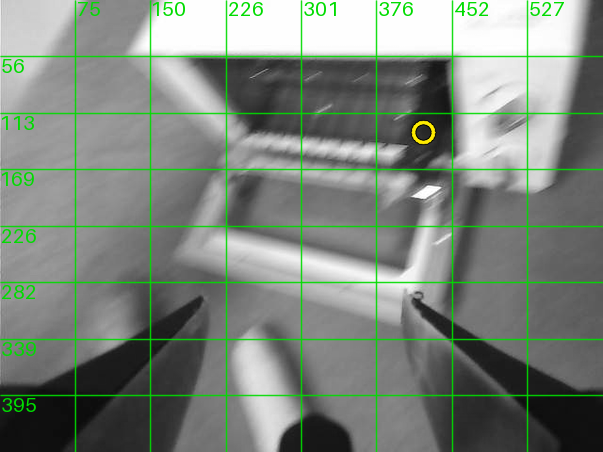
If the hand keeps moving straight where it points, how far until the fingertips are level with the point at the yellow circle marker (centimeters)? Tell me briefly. Looks like 25.4 centimeters.
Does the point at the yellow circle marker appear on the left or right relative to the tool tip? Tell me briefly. Right, no doubt.
